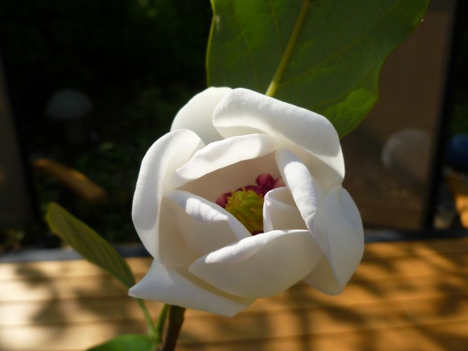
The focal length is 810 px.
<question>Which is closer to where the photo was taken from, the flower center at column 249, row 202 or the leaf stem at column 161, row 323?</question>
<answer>The flower center.</answer>
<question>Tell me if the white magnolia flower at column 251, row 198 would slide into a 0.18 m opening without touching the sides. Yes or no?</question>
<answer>Yes.</answer>
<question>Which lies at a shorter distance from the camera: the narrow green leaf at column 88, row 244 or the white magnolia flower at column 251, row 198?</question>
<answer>The white magnolia flower.</answer>
